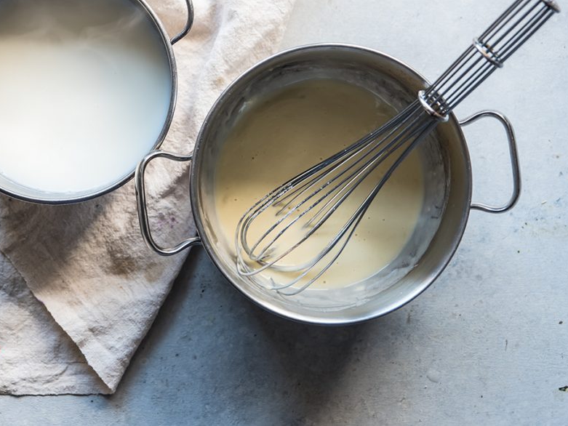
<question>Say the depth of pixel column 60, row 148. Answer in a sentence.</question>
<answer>Pixel column 60, row 148 is at a depth of 27.4 inches.</answer>
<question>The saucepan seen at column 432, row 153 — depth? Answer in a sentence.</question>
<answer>The photo places the saucepan seen at column 432, row 153 at a depth of 27.9 inches.</answer>
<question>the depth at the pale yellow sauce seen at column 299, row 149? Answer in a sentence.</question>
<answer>The pale yellow sauce seen at column 299, row 149 has a depth from the camera of 28.0 inches.</answer>
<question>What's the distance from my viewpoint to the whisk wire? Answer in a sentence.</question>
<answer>The distance between the camera and the whisk wire comes out to 27.5 inches.</answer>
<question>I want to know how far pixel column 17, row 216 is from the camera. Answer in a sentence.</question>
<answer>Seen from the camera, pixel column 17, row 216 lies at a depth of 28.6 inches.</answer>
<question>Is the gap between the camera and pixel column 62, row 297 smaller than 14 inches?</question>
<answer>no</answer>
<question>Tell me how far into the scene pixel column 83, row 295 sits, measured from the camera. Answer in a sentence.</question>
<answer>From the lens, pixel column 83, row 295 is about 28.7 inches away.</answer>
